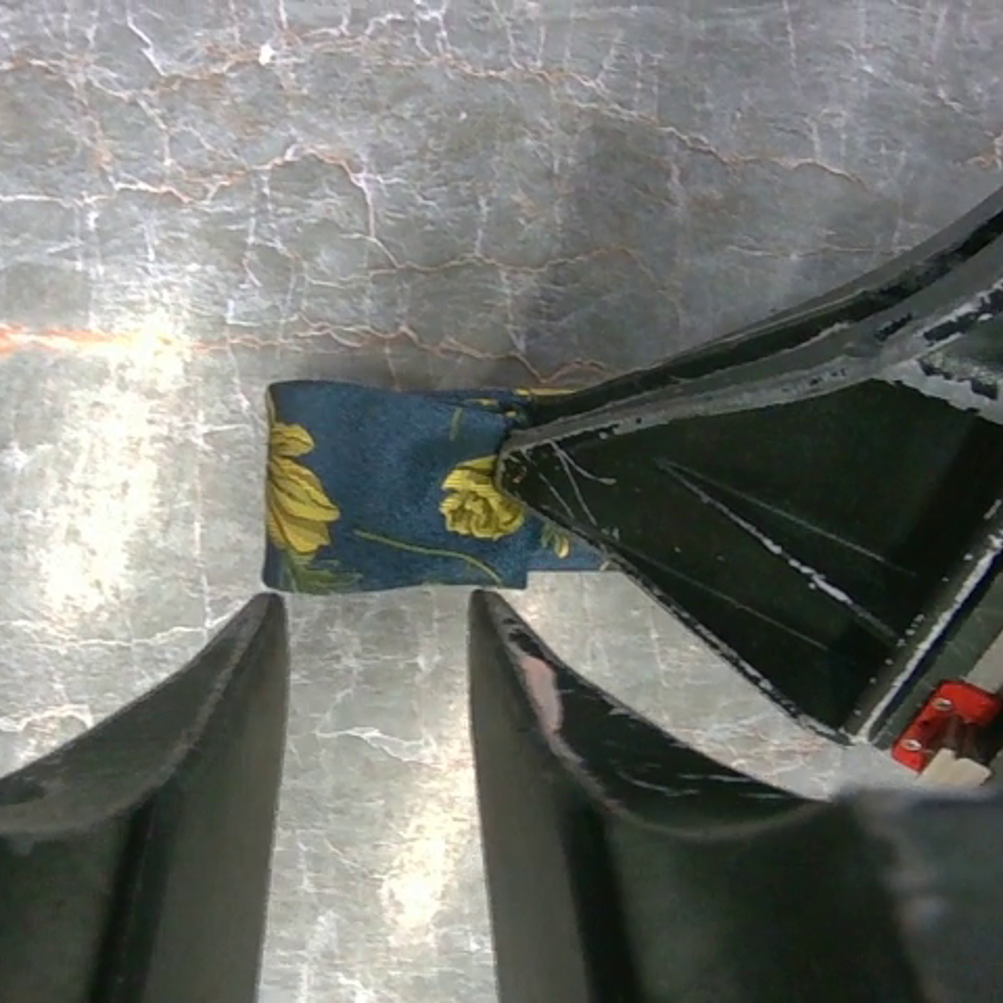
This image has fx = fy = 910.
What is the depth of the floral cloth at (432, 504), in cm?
17.9
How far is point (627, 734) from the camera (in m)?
0.089
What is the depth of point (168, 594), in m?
0.202
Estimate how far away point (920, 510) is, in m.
0.134
